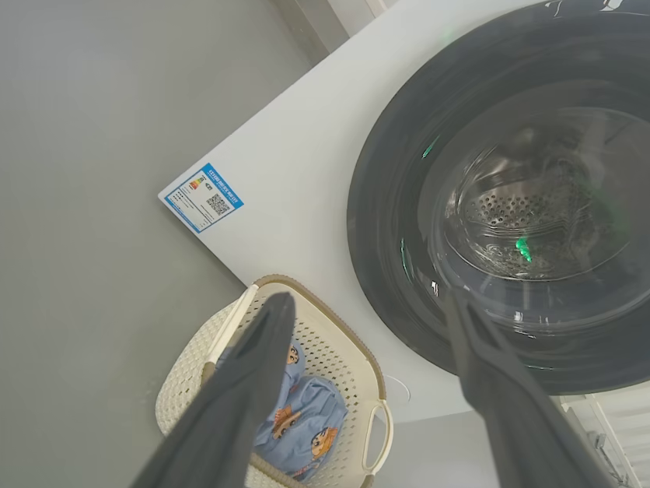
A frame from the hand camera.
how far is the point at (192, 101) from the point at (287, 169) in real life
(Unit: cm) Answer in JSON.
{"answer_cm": 35}
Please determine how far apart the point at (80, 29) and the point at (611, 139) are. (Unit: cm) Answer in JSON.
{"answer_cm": 73}
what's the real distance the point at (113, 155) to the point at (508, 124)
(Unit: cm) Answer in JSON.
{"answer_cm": 51}
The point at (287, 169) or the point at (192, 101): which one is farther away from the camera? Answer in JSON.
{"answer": "point at (192, 101)"}
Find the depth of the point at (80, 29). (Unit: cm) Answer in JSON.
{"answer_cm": 60}
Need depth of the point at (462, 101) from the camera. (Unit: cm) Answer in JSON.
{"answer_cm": 35}
